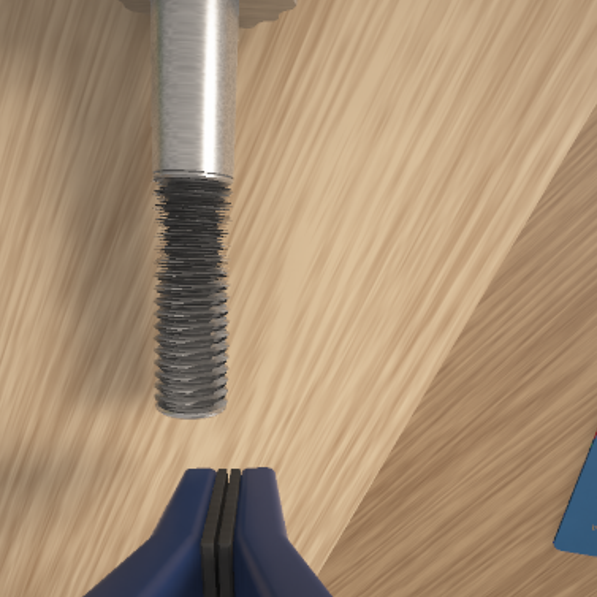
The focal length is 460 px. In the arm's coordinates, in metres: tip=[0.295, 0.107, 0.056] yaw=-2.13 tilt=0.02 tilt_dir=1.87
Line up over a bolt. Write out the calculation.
Bolt: at (195, 110)
Spot straight below the gripper: (243, 427)
Gap right in the image ≈ -0.005 m
Gap up in the image ≈ 0.088 m
Image right, in the arm's axes = (cos(yaw), sin(yaw)) = (cos(-2.13), sin(-2.13)) = (-0.531, -0.848)
Image up, in the arm's axes = (-sin(yaw), cos(yaw)) = (0.848, -0.531)
Move = gap right × image right + gap up × image up = -0.005 × (-0.531, -0.848) + 0.088 × (0.848, -0.531) = (0.077, -0.042) m
New position = tip + move = (0.295, 0.107) + (0.077, -0.042) = (0.372, 0.065) m
Length of the move = √(0.077² + (-0.042)²) = 0.088 m
Lined up already (within 0.02 m)? 0.088 ≥ 0.02, so no
